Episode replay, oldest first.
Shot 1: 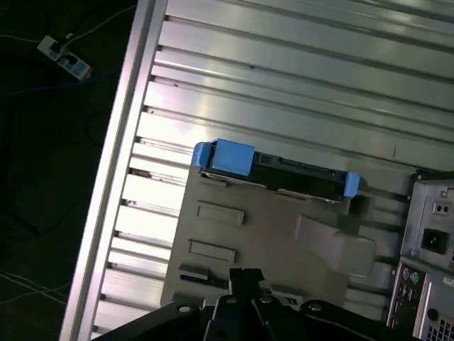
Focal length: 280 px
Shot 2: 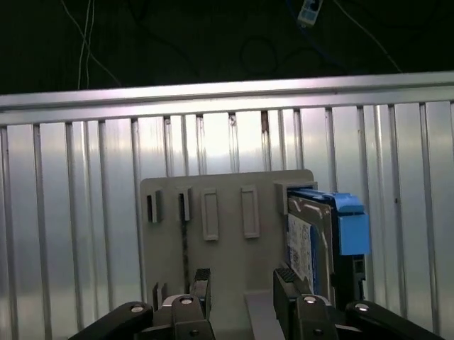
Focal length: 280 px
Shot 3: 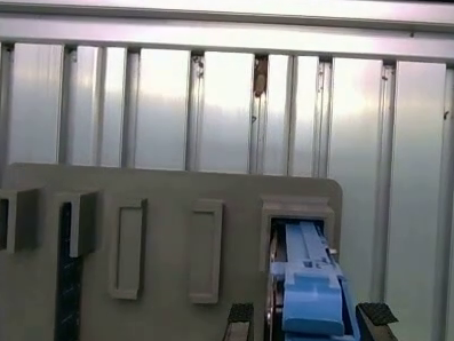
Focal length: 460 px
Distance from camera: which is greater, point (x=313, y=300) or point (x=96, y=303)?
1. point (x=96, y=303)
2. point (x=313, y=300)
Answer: 1
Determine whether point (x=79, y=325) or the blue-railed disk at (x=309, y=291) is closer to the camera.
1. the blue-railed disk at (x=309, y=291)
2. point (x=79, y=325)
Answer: 1
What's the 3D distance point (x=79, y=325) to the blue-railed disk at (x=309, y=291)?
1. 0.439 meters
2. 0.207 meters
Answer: 2
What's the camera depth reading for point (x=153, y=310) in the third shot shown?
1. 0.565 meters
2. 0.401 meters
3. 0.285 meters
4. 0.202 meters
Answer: 3
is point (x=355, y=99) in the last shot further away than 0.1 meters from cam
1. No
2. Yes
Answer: 2
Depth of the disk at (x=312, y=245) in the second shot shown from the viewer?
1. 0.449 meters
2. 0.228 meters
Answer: 2
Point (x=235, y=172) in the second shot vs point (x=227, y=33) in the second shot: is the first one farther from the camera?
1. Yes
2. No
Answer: 2
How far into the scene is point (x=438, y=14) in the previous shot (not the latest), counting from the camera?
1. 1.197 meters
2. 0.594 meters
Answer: 1
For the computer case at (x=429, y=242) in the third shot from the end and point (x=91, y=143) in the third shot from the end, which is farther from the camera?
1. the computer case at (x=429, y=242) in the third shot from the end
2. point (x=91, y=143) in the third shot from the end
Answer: 2
